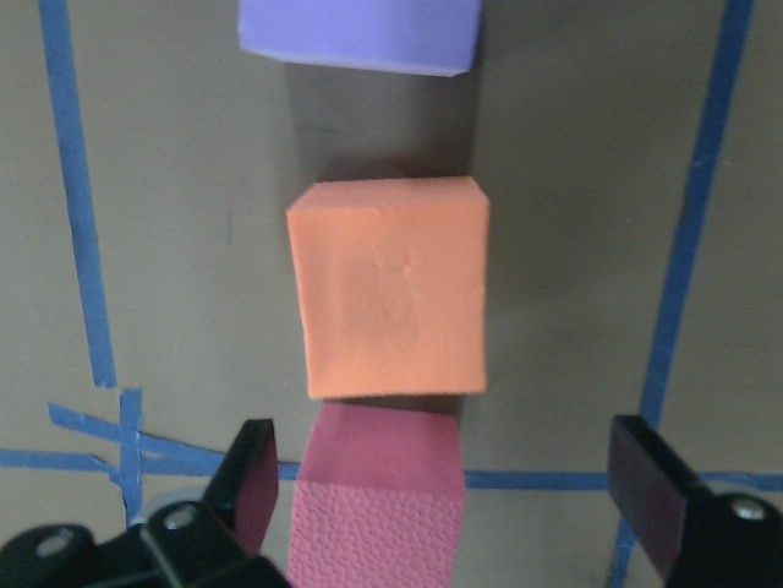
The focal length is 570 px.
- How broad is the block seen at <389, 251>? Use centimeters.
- Around 6 cm, I'd say.
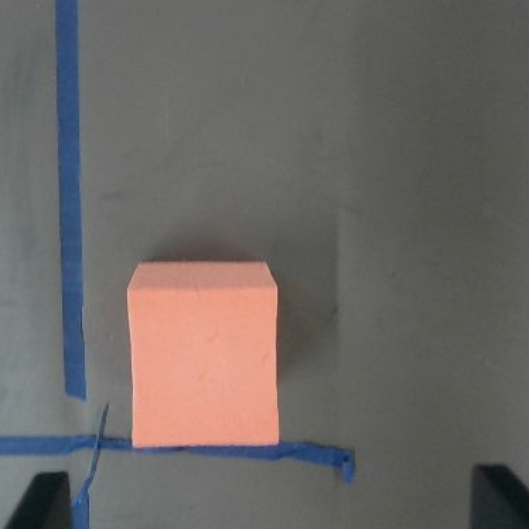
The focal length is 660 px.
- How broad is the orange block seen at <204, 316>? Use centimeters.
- Around 5 cm, I'd say.
